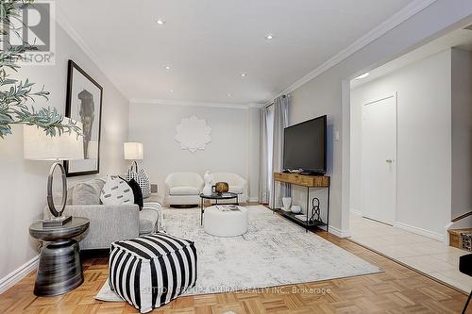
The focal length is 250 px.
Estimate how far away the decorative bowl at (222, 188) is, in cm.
415.6
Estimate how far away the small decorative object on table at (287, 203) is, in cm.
455.5
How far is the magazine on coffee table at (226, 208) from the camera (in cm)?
366.6
